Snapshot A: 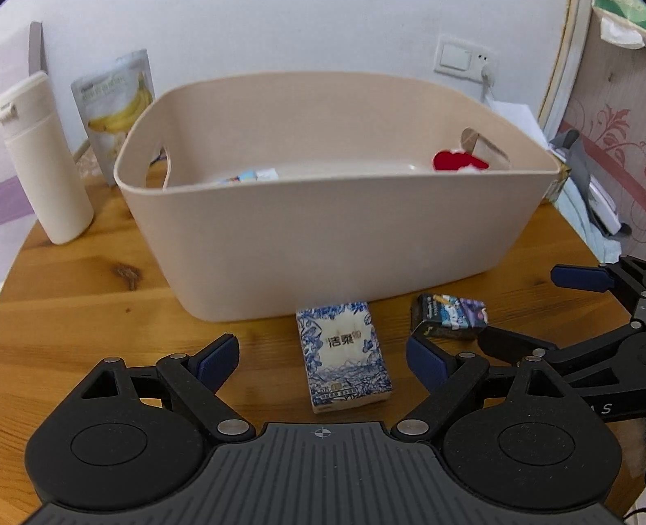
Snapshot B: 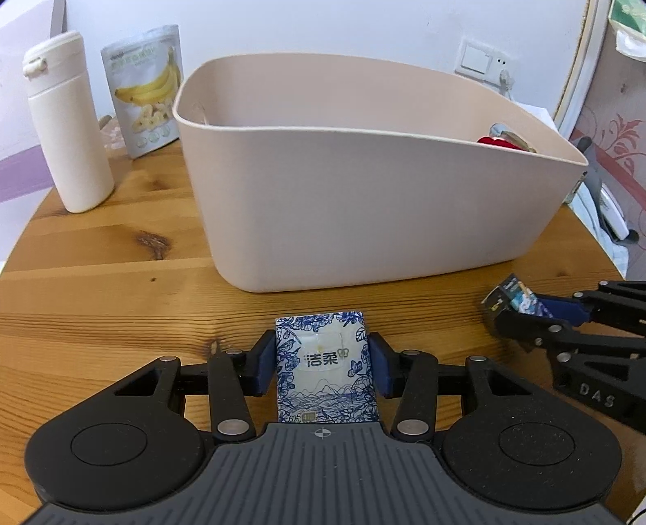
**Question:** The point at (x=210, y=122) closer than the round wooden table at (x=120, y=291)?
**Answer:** no

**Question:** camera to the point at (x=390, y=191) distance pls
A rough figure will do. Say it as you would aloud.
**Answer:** thirteen centimetres

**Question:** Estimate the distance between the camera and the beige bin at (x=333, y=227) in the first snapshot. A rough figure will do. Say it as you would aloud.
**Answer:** thirteen centimetres

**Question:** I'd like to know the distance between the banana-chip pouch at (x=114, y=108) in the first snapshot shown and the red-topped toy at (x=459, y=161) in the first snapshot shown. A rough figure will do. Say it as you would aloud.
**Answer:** thirty-six centimetres

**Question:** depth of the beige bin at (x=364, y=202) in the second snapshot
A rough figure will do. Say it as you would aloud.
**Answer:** thirteen centimetres

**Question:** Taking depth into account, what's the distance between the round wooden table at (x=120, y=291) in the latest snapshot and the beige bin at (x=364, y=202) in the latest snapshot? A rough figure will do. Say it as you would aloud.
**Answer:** seventeen centimetres

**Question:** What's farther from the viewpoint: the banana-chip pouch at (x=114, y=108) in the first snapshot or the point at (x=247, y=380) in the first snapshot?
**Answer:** the banana-chip pouch at (x=114, y=108) in the first snapshot

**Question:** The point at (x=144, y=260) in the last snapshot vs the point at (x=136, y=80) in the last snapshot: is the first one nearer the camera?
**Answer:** yes

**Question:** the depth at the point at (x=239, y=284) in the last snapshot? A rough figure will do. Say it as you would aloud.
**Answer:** eighteen centimetres

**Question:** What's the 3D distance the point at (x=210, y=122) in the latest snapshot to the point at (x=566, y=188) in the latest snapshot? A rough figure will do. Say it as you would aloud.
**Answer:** twenty-eight centimetres

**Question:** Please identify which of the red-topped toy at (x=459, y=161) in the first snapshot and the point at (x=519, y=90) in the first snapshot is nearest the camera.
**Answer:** the red-topped toy at (x=459, y=161) in the first snapshot

